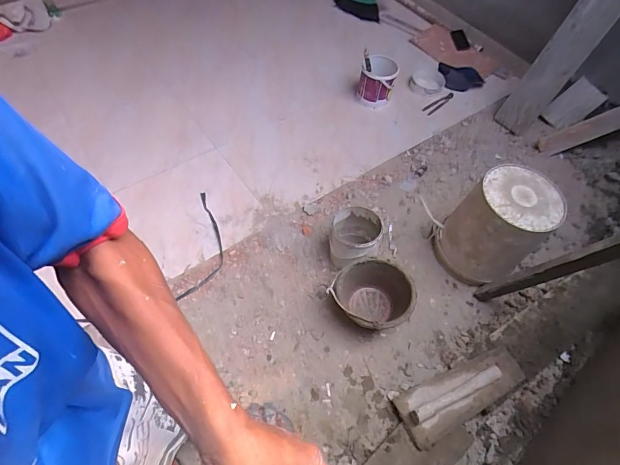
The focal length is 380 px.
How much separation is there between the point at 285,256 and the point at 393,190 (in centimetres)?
54.5

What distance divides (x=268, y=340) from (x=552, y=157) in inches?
55.53

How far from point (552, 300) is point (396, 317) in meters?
0.589

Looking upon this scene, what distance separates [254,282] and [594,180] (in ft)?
4.868

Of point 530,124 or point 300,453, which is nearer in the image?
point 300,453

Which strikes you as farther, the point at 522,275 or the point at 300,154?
the point at 300,154

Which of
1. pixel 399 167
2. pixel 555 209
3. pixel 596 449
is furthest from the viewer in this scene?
pixel 399 167

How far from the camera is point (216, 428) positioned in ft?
0.941

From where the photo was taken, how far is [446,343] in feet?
4.091

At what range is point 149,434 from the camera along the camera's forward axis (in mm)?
589

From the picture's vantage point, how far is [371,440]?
1113 millimetres

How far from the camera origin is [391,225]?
1.475m

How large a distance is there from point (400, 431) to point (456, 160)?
1.082m

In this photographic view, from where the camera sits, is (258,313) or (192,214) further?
(192,214)

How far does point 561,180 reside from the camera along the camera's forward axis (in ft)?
5.213

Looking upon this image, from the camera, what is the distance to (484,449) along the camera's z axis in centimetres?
111.9

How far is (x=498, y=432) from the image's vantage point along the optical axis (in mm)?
1146

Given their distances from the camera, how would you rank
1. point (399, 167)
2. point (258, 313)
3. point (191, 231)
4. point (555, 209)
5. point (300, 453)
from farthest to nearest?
point (399, 167), point (191, 231), point (258, 313), point (555, 209), point (300, 453)

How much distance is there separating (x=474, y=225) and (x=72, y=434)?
1163 millimetres

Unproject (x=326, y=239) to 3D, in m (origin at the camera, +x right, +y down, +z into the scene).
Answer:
(0.062, 0.027, 1.462)

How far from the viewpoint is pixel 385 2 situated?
2009 mm

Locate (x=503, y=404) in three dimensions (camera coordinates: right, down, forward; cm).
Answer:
(59.3, 52.7, 117.8)

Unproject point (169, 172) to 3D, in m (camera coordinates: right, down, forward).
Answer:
(-0.576, -0.248, 1.577)
